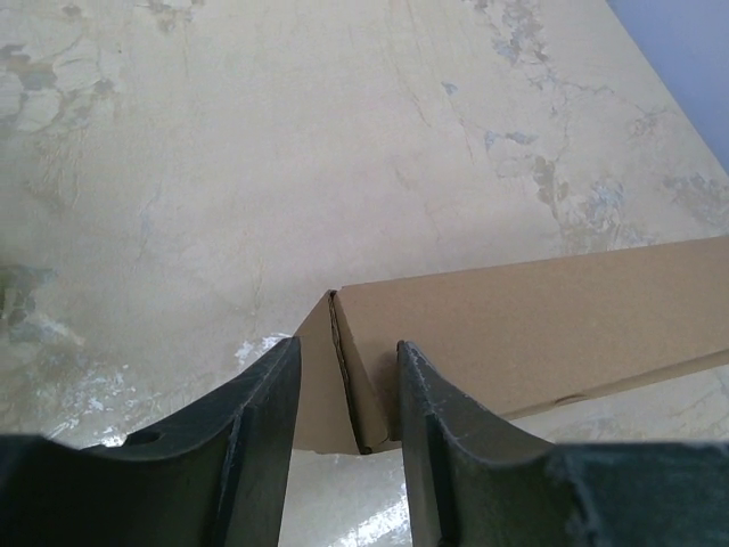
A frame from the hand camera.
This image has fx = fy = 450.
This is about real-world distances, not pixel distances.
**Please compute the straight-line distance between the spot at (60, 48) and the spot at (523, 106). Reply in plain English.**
Taking depth into account, the spot at (60, 48) and the spot at (523, 106) are 44.7 cm apart.

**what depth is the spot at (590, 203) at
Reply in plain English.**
Seen from the camera, the spot at (590, 203) lies at a depth of 47.9 cm.

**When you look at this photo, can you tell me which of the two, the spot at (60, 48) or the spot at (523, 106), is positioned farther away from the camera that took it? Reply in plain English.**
In terms of distance to the camera, between the spot at (60, 48) and the spot at (523, 106) the larger belongs to the spot at (523, 106).

